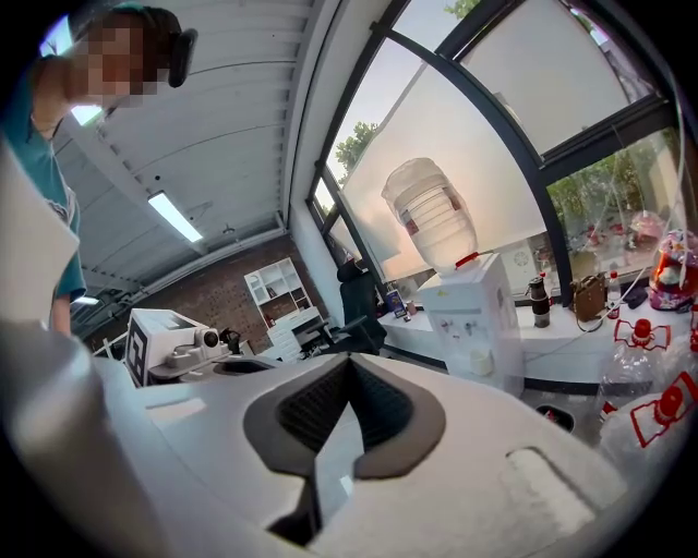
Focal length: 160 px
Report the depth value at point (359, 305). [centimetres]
It's roughly 152.5 centimetres from the lens.
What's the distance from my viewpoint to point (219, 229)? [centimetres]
About 261.3 centimetres.
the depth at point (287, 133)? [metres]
Maybe 1.457 metres.
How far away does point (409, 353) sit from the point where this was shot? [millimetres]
About 1501 millimetres.
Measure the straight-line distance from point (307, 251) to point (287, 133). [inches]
Roughly 82.1 inches.
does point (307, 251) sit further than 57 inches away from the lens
Yes
